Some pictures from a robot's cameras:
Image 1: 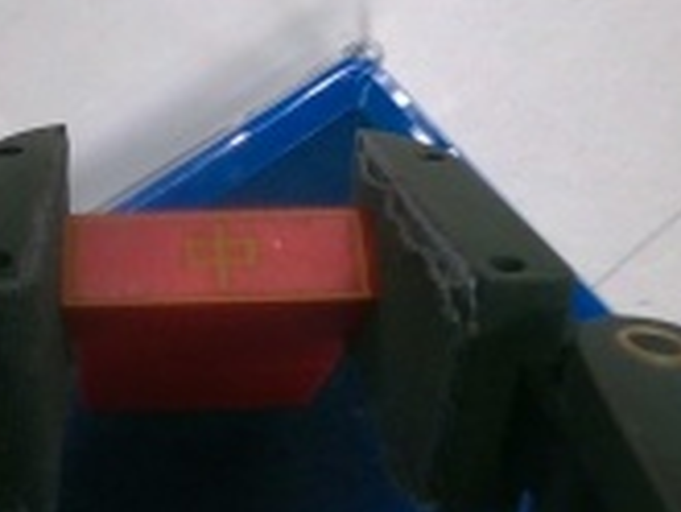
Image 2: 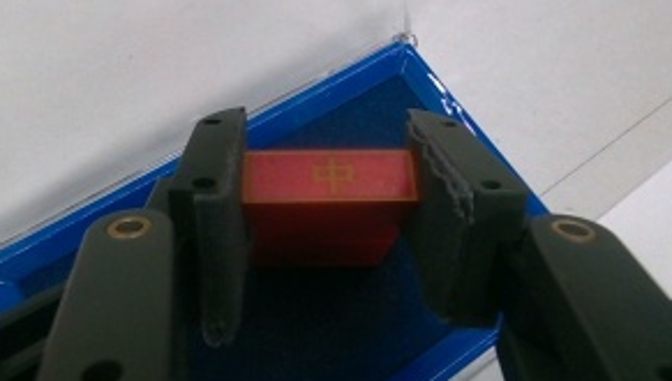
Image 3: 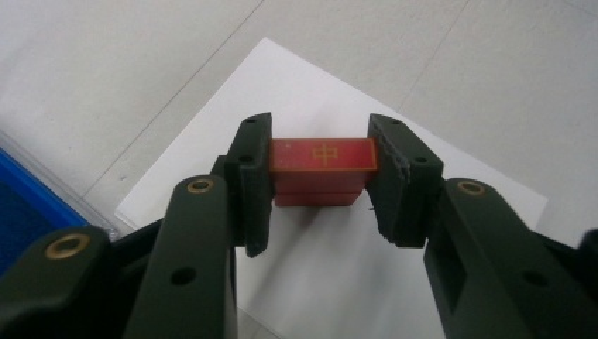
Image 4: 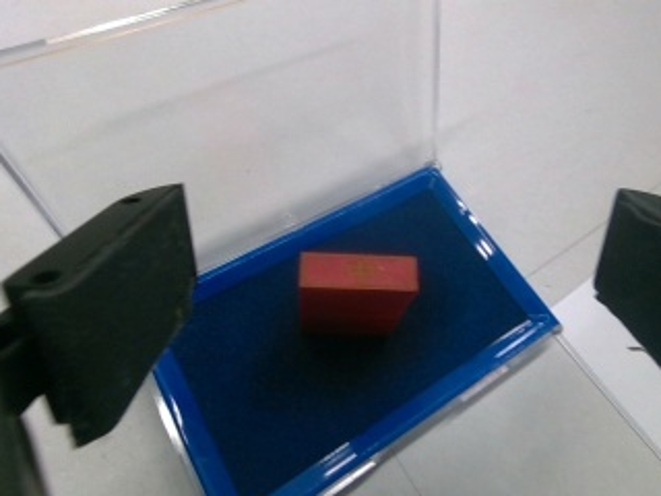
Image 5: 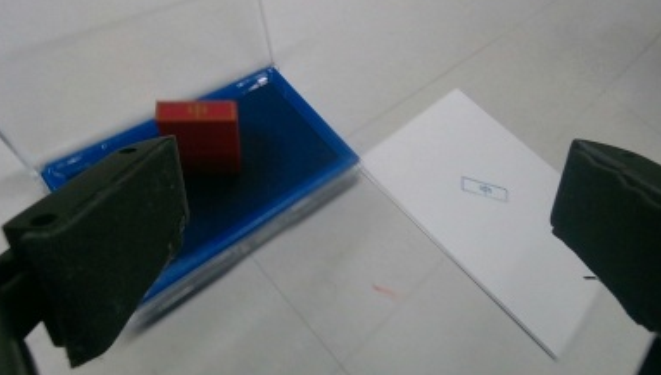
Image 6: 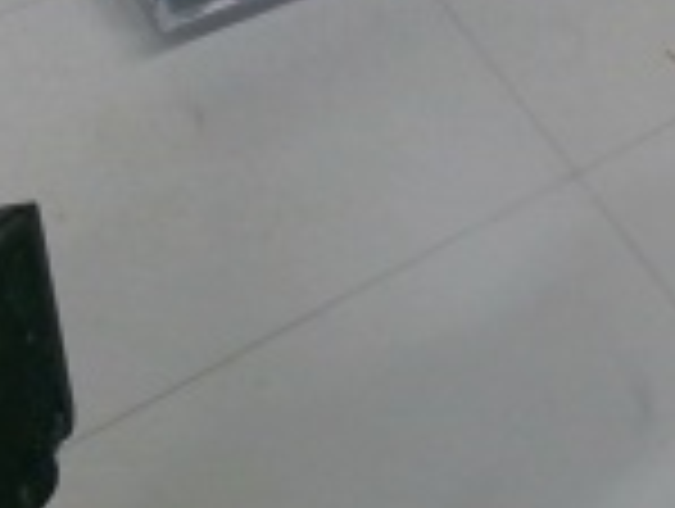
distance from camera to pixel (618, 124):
20.7cm
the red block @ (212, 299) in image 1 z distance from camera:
10.1cm
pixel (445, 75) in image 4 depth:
23.9cm
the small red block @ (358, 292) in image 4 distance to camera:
12.5cm
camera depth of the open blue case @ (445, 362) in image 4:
15.4cm
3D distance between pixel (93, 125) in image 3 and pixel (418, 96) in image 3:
15.2cm
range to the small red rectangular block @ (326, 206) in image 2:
10.1cm
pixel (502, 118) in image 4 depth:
22.7cm
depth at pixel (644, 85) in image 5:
31.5cm
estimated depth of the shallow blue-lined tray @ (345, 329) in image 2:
12.0cm
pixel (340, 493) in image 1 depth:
14.1cm
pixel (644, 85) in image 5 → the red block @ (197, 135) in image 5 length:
37.1cm
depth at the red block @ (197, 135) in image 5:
16.6cm
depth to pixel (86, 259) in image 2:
6.6cm
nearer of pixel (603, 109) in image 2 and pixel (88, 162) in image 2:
pixel (88, 162) in image 2
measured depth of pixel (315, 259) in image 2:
12.5cm
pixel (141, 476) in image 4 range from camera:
14.8cm
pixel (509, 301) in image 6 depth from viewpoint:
18.8cm
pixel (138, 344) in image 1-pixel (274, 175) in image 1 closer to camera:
pixel (138, 344) in image 1
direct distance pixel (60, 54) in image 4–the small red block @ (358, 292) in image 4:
20.4cm
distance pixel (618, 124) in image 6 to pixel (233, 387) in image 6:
9.8cm
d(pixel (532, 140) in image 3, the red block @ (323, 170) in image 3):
10.9cm
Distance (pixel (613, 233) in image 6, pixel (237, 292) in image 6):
7.5cm
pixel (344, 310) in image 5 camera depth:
18.1cm
